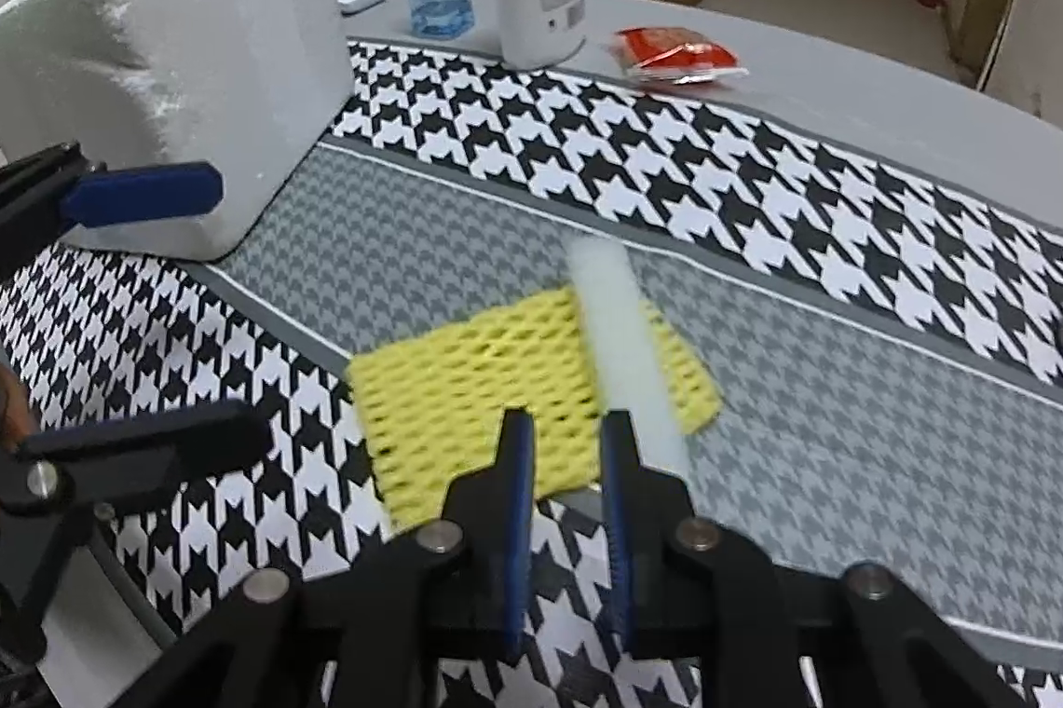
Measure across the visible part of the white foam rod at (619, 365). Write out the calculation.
Physical size ≈ 2.0 cm
Edges: (596, 372), (656, 354)
Apparent size = √((656 - 596)² + (372 - 354)²) = 63 px
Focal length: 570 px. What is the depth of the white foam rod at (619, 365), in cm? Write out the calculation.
Depth = focal length · physical size / apparent size = 570 · 2.0 / 63 = 18.1 cm
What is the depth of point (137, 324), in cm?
22.5
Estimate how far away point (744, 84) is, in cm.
34.0
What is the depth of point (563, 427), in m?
0.180
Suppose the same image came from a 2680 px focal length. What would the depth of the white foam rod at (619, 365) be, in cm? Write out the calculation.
Depth = focal length · physical size / apparent size = 2680 · 2.0 / 63 = 85.1 cm
